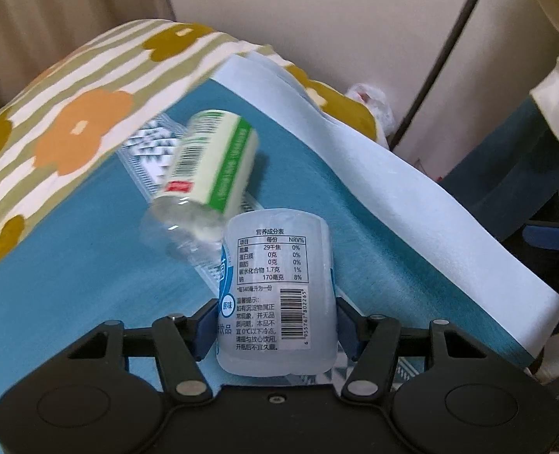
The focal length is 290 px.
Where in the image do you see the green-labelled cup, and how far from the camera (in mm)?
[209,167], 176 mm

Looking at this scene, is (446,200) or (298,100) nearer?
(446,200)

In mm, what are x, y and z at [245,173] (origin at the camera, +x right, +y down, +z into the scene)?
(-24, -38, 202)

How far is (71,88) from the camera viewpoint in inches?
23.70

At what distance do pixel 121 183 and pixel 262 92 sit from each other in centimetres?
16.3

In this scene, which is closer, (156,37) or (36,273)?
(36,273)

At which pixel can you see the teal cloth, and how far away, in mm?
(88, 280), 200 mm

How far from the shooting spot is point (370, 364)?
0.229 feet

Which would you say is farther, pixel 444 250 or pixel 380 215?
pixel 380 215

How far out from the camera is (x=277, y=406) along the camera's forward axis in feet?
0.180

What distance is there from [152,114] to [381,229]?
0.518m

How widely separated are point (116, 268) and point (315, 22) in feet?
2.390

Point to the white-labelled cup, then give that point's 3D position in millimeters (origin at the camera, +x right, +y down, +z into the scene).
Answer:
[277, 291], at (-1, 27, 118)

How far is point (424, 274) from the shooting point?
0.629ft

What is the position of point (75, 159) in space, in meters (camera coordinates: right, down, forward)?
(-0.431, -0.147, 0.493)

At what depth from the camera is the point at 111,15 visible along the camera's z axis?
2.708 ft

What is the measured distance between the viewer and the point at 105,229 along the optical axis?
220 millimetres

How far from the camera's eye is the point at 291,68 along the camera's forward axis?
489 mm

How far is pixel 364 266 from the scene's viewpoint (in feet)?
0.673

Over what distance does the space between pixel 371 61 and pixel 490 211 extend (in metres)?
0.504
